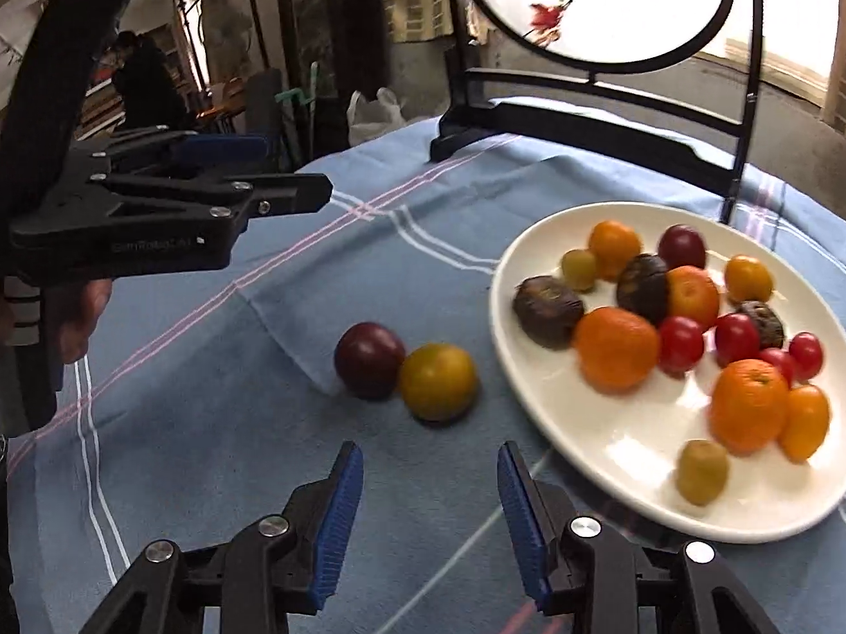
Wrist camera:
> If this photo were mirrored left to right, would the part of the white plate near [623, 440] end up on the right half?
no
> Which way should a virtual pan shift the view, left or right, so that the red cherry tomato near [680, 333] drifts toward the edge?
left
> Swiping on a touchscreen showing this image from the yellow-green fruit near [437, 382] straight over to the red cherry tomato near [680, 333], would the swipe go right or left?
right
